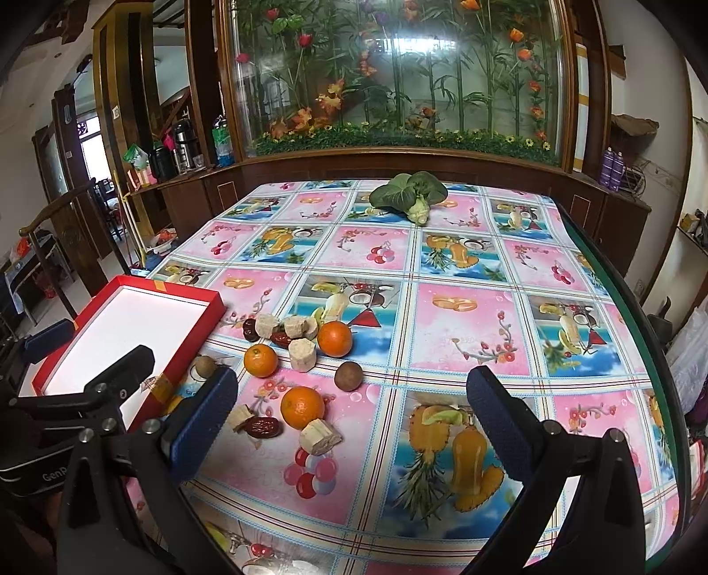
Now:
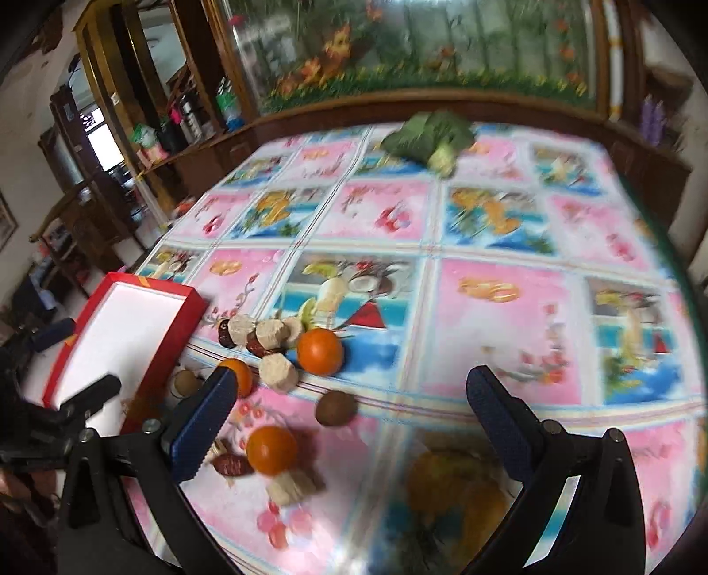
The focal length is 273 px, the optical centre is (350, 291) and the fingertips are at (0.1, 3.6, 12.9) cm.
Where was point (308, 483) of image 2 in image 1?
[330, 434]
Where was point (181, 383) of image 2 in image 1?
[203, 369]
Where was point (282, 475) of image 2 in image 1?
[310, 428]
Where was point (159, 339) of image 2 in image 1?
[185, 332]
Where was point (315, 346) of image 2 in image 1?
[334, 332]
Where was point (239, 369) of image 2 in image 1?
[267, 353]
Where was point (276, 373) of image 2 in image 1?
[303, 351]
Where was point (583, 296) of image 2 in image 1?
[529, 307]
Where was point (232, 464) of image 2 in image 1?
[266, 423]
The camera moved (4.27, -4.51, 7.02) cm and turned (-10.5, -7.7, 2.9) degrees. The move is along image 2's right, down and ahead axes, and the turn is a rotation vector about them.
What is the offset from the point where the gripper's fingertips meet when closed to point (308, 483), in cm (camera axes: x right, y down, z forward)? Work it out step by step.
Same point in image 1: (330, 434)
Lens distortion: too large to triangulate
Estimated depth ≈ 13.1 cm
Right of the camera ≈ -2.5 cm
Down from the camera ≈ 11.4 cm
From the fingertips = (right, down, depth) - fingertips = (-2.5, 11.4, 13.1) - (0.1, 3.6, 12.9) = (-2.6, 7.8, 0.2) cm
Would the fingertips close on that exact spot? no
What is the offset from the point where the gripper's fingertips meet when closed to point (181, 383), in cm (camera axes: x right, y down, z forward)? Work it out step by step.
Same point in image 1: (203, 369)
Lens distortion: too large to triangulate
Estimated depth ≈ 19.0 cm
Right of the camera ≈ -14.4 cm
Down from the camera ≈ 7.8 cm
From the fingertips = (right, down, depth) - fingertips = (-14.4, 7.8, 19.0) - (0.1, 3.6, 12.9) = (-14.5, 4.2, 6.1) cm
Would the fingertips close on that exact spot? no
